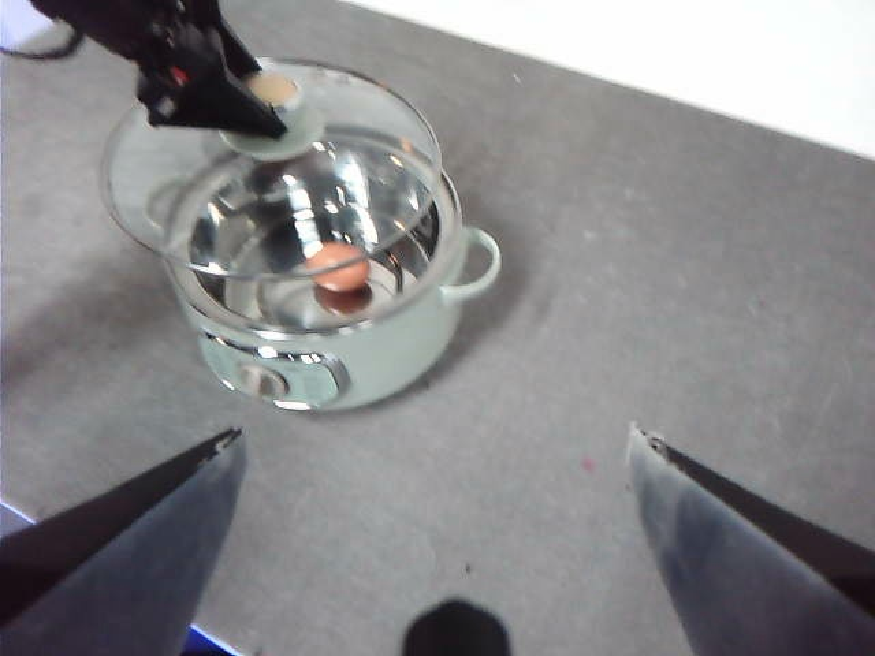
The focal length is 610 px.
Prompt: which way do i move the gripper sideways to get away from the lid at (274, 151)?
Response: right

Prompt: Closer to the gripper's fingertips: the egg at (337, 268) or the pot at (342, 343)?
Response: pot

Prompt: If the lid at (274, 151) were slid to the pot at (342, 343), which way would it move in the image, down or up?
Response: down

